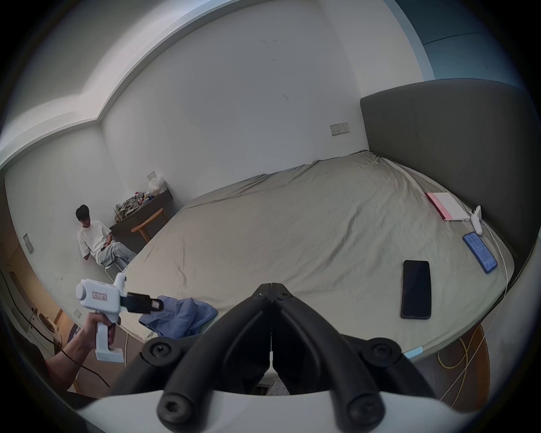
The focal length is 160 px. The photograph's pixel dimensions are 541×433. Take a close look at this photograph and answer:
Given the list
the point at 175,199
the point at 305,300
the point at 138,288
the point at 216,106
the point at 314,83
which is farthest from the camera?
the point at 175,199

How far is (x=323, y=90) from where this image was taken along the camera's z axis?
3.478 feet

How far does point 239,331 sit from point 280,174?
1.384 metres

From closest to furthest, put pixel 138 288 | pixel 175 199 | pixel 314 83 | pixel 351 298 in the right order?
pixel 351 298 → pixel 138 288 → pixel 314 83 → pixel 175 199

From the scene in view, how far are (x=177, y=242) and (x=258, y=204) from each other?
1.820 feet

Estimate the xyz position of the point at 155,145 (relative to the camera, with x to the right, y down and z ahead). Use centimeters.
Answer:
(-135.7, -84.4, 145.8)

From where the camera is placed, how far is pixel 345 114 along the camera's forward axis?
1.145 meters

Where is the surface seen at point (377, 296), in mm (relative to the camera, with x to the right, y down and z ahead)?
(248, 183, 285)

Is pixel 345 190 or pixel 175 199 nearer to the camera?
pixel 345 190

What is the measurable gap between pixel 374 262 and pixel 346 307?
0.507ft

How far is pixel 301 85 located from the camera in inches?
41.96

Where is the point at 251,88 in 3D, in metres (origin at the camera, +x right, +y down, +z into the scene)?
(-0.169, -1.142, 1.120)

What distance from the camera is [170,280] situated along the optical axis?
0.572m

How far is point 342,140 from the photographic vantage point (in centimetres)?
127.4

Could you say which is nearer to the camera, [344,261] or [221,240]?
[344,261]

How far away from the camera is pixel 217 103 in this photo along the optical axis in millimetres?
1205

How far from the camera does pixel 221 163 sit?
1.519m

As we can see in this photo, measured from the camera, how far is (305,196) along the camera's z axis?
84.2cm

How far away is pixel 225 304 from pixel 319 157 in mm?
1401

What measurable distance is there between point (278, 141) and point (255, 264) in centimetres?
119.5

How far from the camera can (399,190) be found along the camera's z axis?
1.913ft

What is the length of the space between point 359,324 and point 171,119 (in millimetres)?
2064
